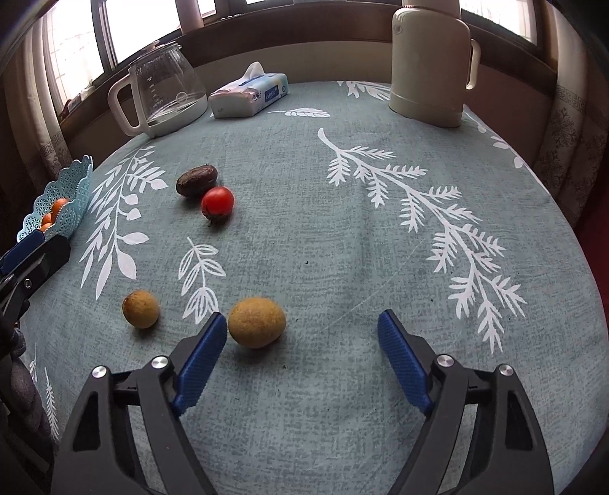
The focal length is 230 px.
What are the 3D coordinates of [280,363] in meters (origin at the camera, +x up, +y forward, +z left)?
(-0.058, 0.111, 0.011)

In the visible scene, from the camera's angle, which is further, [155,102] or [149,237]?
[155,102]

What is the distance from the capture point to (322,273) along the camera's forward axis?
0.461 ft

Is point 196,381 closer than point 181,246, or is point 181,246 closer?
point 196,381

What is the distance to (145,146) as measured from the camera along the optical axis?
0.343 meters

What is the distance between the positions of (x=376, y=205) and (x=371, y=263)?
2.12 inches

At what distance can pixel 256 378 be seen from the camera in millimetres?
106

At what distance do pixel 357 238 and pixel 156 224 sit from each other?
183 mm

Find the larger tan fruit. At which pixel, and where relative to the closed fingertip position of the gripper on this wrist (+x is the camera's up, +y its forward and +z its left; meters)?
(257,322), offset (0.004, -0.025, 0.022)

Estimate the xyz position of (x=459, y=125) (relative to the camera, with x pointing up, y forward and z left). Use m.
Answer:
(0.197, 0.265, -0.245)

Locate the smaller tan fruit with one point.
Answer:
(139,308)

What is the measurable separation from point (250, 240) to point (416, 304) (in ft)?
0.385

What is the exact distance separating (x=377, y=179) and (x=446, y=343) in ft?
0.467

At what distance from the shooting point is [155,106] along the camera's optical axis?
33.2 centimetres

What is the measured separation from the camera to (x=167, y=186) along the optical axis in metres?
0.230

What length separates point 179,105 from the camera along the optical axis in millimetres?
349

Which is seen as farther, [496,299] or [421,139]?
[421,139]

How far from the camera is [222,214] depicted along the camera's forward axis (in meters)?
0.172

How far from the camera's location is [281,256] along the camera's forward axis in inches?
5.99

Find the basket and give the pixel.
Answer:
[66,209]
